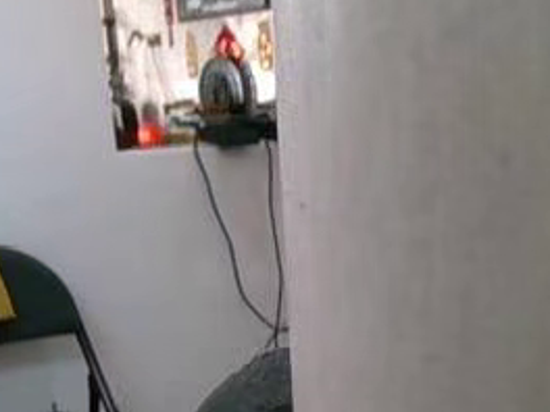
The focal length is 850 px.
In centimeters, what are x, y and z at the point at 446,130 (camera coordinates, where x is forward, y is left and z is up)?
(5.7, -1.2, 0.5)

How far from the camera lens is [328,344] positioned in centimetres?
6.4

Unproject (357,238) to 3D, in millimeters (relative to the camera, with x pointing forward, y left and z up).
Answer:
(61, -6, -2)

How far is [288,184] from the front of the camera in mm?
68

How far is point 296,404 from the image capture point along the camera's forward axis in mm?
69

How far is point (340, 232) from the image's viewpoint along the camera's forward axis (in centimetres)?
6.2

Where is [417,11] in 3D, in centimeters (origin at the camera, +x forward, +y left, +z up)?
(5.8, -1.0, 1.3)

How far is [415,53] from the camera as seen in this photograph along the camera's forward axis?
0.058 meters

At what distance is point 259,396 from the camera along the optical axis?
0.075m

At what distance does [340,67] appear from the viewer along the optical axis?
61mm

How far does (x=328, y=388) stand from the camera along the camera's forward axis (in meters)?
0.064

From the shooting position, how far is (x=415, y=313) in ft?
0.192
